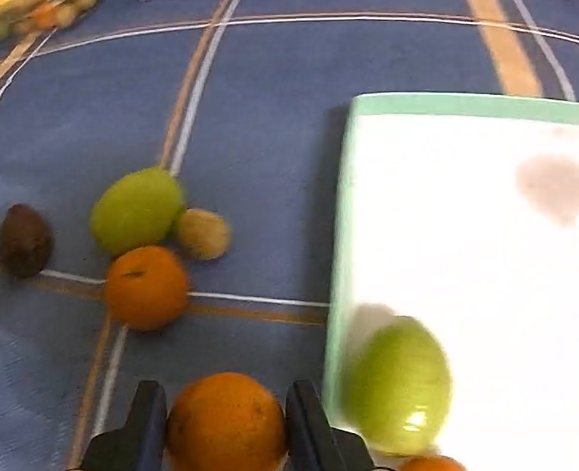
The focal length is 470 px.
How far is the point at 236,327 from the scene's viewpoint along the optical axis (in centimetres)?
20.3

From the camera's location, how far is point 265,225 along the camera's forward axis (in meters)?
0.229

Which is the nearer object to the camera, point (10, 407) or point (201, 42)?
point (10, 407)

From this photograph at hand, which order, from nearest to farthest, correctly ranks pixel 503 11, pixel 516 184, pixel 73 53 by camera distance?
pixel 516 184 < pixel 503 11 < pixel 73 53

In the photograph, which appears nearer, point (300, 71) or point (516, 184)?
point (516, 184)

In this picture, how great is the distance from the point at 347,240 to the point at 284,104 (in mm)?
116

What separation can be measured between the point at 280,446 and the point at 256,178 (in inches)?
6.45

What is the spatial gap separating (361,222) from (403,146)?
0.173 feet

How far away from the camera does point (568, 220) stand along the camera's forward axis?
20.4 centimetres

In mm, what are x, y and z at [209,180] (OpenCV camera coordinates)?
(-43, -30, 250)

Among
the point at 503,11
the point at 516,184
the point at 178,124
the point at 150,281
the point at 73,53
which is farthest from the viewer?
the point at 73,53

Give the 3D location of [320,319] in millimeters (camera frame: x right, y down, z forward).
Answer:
(14, 36, 200)

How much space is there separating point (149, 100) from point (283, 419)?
0.250m

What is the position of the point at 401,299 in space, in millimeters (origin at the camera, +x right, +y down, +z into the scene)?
(49, 27, 197)

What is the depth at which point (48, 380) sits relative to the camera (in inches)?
7.82

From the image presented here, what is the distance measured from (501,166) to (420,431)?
5.80 inches

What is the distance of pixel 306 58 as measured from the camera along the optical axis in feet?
0.964

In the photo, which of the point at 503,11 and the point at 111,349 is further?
the point at 503,11

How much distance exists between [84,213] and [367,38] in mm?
217

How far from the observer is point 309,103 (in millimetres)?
269

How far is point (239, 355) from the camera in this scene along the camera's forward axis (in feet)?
0.642

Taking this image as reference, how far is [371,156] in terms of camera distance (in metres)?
0.239

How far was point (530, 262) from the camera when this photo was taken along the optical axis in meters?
0.196
